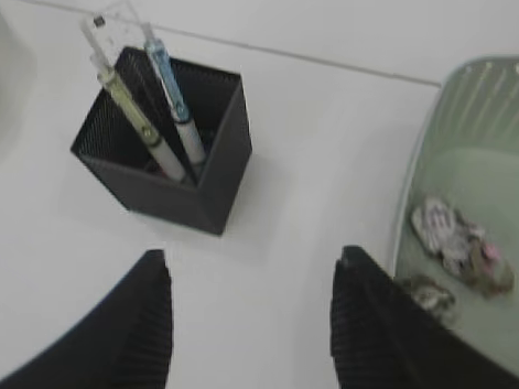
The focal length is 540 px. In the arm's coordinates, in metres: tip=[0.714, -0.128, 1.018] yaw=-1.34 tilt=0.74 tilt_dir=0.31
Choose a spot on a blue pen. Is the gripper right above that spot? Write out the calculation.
Blue pen: at (155, 49)
Spot straight below the gripper: (269, 301)
Error right in the image ≈ -0.057 m
Error up in the image ≈ 0.129 m
Image right, in the arm's axes = (cos(yaw), sin(yaw)) = (cos(-1.34), sin(-1.34)) = (0.229, -0.973)
Image up, in the arm's axes = (-sin(yaw), cos(yaw)) = (0.973, 0.229)
Move = error right × image right + error up × image up = -0.057 × (0.229, -0.973) + 0.129 × (0.973, 0.229) = (0.112, 0.085) m
Target = tip + move = (0.714, -0.128) + (0.112, 0.085) = (0.826, -0.043) m
Length of the move = √(0.112² + 0.085²) = 0.141 m
Lined up (within 0.02 m)? 0.141 ≥ 0.02, so no
